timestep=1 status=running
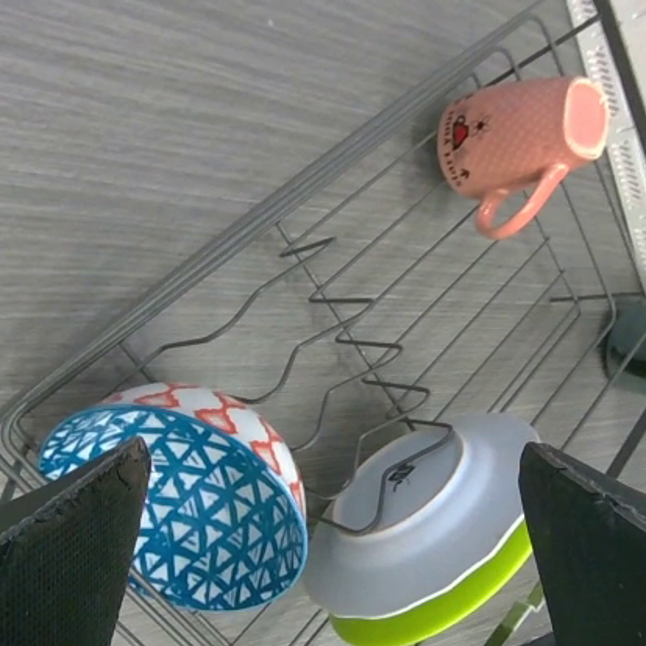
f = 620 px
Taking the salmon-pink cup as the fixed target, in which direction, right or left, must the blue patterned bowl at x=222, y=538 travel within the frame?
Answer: Right.
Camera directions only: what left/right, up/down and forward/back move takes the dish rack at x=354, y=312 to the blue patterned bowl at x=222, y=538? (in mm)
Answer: 65 mm left, 121 mm down, 98 mm back.
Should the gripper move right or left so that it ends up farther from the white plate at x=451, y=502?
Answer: Left.
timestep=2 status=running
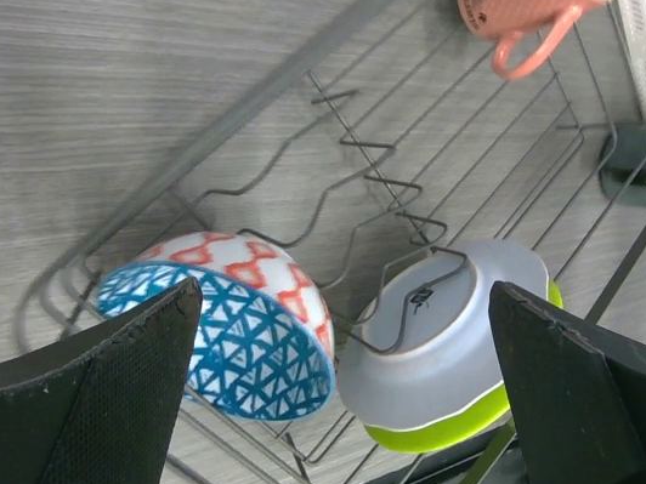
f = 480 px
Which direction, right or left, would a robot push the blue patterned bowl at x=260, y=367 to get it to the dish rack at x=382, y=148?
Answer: Right.
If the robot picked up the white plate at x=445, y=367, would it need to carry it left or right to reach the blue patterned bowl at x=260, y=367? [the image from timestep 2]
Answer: Left.
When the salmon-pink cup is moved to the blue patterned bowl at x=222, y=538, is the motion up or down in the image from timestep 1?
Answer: Down.
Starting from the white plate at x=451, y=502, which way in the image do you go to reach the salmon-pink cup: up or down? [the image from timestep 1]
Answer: Up.
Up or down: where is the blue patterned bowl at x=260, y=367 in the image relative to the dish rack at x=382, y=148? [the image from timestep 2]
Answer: Down.
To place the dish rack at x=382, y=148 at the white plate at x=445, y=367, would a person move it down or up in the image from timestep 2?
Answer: Down.
